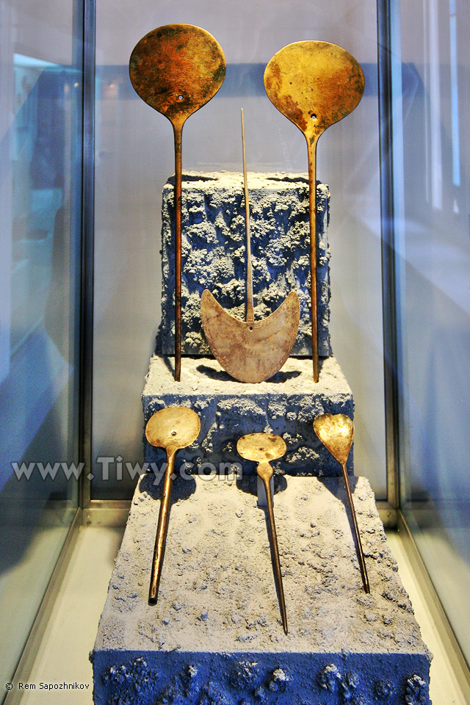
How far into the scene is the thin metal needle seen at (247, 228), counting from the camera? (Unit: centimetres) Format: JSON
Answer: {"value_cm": 64.0}
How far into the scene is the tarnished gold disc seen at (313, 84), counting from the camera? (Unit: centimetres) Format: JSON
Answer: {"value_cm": 65.2}
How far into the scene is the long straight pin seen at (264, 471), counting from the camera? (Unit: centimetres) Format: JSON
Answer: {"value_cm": 57.5}
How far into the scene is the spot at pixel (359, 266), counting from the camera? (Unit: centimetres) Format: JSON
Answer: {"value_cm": 74.9}
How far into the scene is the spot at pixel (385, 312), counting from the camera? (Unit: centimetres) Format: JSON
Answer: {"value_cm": 75.2}
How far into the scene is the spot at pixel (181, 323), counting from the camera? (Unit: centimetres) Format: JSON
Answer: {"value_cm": 66.0}
